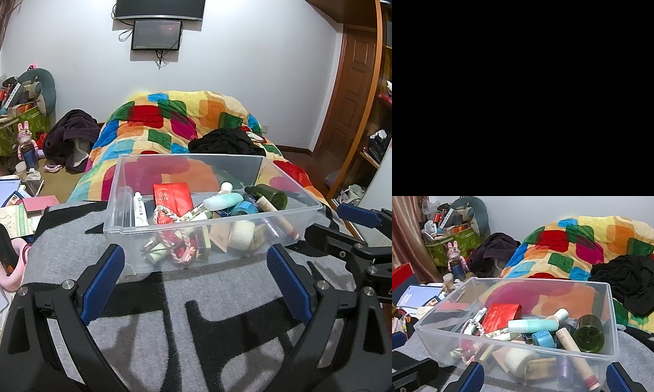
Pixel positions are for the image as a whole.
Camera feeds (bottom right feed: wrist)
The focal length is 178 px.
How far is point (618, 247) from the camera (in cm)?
73.2
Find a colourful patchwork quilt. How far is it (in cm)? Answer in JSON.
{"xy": [604, 242], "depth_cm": 74.7}
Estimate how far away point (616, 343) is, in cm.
15.8
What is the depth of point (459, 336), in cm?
18.4
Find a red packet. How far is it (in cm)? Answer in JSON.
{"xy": [501, 315], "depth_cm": 29.7}
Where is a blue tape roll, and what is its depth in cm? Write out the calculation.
Position in the image: (542, 338)
Edges: (532, 339), (553, 339)
Span in the image = 553 - 532 = 21 px
True span ≈ 2.8 cm
Distance from the camera = focal length · true span / span in the image = 178 · 2.8 / 21 = 23.7 cm
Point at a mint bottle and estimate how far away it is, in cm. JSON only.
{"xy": [531, 325], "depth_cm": 24.7}
